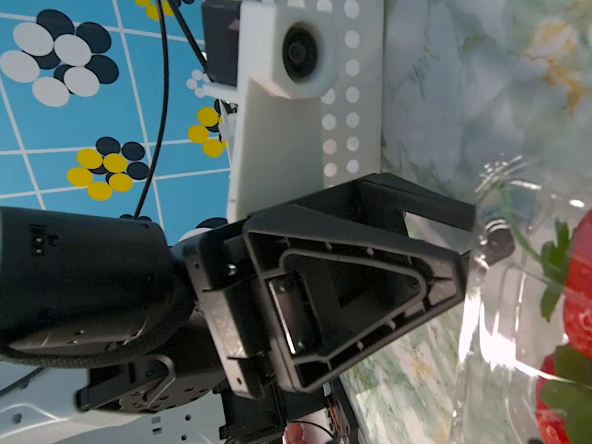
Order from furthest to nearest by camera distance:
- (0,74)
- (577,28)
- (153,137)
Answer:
(153,137) > (0,74) > (577,28)

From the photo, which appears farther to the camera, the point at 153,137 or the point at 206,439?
the point at 153,137

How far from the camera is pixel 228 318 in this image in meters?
0.167

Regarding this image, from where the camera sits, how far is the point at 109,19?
614mm

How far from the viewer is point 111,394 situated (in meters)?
0.276

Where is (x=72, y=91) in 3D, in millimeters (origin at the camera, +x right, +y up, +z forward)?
(-271, 157, 646)

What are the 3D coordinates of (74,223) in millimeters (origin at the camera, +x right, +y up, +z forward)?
(-87, -1, 209)

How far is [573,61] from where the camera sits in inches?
4.41

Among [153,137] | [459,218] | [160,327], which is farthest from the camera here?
[153,137]

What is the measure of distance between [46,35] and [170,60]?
12.8cm

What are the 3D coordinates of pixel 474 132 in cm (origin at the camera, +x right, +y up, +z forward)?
(7.9, 3.8, 17.0)

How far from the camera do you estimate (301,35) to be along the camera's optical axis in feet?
0.551

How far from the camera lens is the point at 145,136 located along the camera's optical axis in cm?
69.2

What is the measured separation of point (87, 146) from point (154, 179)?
90 mm

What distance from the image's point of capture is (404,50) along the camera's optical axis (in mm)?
222

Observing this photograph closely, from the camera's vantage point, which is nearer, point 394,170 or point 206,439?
point 394,170

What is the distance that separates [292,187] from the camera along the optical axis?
0.200 m

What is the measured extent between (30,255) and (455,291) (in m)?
0.164

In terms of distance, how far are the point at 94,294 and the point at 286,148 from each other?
98 millimetres

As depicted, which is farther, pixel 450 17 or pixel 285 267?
pixel 450 17

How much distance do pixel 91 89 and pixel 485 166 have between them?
1.980 feet

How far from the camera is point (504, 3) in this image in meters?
0.140

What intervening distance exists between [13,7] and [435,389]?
0.618 m
